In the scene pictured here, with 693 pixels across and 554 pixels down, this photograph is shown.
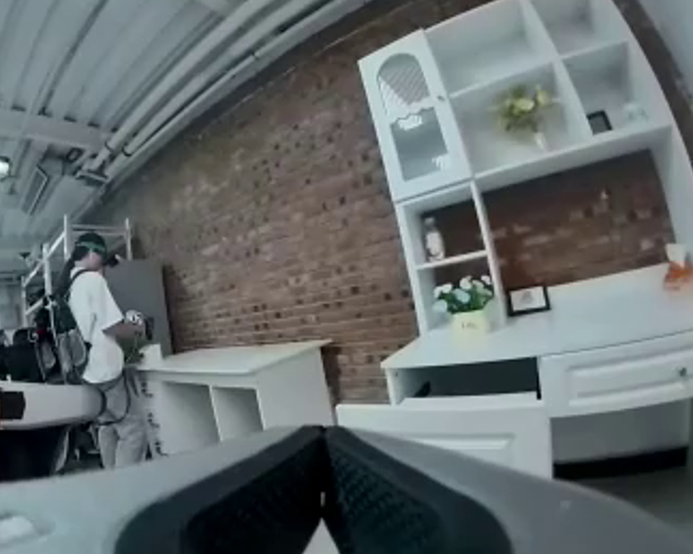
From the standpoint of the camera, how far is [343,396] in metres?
1.687

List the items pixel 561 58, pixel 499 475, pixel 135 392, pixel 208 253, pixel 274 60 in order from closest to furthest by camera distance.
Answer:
pixel 499 475, pixel 561 58, pixel 135 392, pixel 274 60, pixel 208 253

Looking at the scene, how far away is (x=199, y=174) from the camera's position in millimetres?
2188

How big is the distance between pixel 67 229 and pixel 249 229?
1.648 meters

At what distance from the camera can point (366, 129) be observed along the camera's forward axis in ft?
5.122

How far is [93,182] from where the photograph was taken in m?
2.650

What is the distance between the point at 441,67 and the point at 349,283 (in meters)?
1.113

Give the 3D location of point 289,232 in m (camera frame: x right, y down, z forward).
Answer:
(-0.323, -0.257, 1.812)

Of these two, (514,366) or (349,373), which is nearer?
(514,366)

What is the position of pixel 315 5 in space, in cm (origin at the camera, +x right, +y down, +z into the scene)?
(-15.1, -152.4, 147.0)

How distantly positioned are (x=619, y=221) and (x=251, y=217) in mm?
1901

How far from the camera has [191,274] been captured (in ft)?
7.455

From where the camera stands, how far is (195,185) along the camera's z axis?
222.1cm

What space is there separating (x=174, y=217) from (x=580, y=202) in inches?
103.99

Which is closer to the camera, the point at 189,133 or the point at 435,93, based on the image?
the point at 435,93

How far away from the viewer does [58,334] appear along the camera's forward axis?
1272 millimetres

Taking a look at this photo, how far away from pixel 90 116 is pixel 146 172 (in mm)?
748

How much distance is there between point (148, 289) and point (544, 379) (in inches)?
99.49

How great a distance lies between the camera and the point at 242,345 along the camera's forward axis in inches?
79.87

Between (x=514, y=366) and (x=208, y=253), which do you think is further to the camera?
(x=208, y=253)

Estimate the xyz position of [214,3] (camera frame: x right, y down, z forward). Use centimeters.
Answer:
(-73.0, -156.7, 140.3)

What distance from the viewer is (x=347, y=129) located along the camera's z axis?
5.279 feet

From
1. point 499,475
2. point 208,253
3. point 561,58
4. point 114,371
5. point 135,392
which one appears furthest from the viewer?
point 208,253
